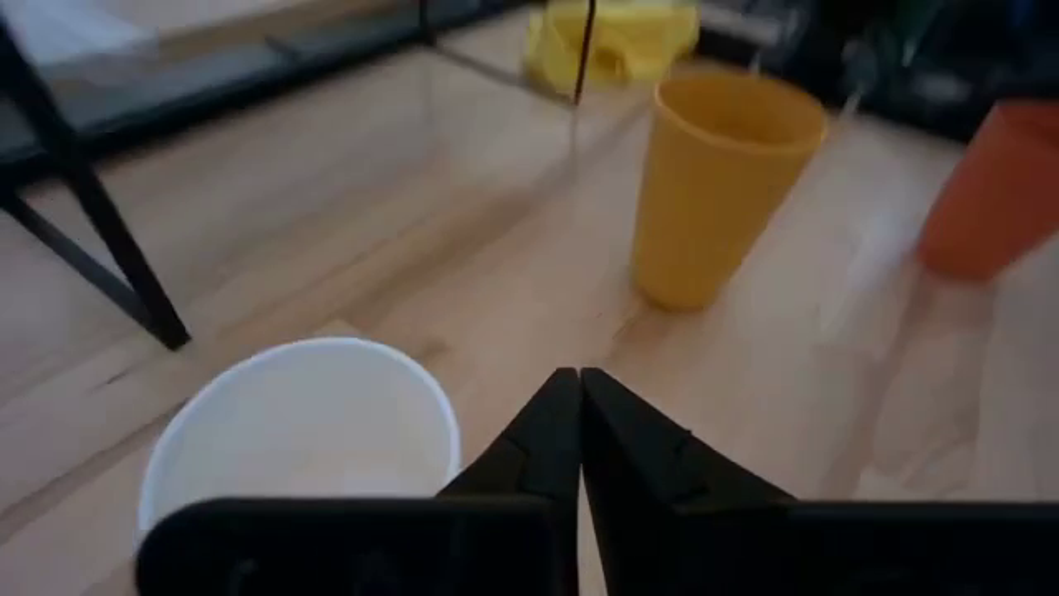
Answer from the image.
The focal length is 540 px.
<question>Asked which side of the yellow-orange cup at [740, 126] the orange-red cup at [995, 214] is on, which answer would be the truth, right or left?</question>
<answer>right</answer>
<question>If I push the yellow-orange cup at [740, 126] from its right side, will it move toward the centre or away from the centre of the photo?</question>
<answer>toward the centre</answer>
